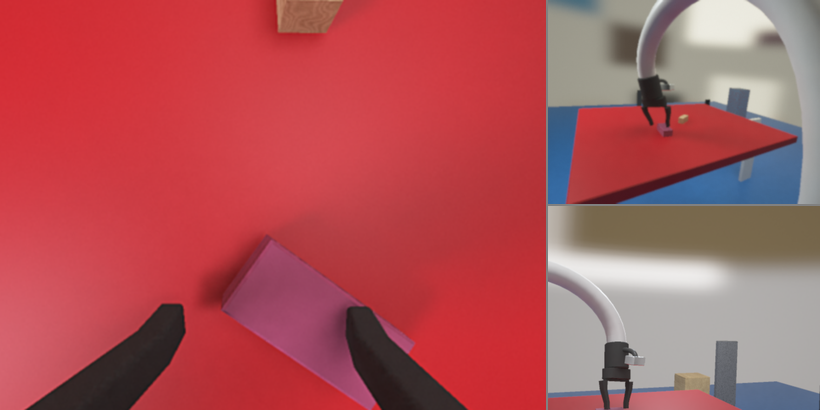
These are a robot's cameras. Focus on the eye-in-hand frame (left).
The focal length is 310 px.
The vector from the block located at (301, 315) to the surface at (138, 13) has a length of 5.8 inches.
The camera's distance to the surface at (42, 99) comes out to 5.3 inches.
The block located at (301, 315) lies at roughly 4.9 inches from the camera.
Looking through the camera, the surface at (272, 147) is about 5.8 inches away.
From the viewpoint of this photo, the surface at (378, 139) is 6.0 inches away.
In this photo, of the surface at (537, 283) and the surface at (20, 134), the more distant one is the surface at (537, 283).
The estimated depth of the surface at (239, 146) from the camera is 5.7 inches.
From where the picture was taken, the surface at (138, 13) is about 5.5 inches away.
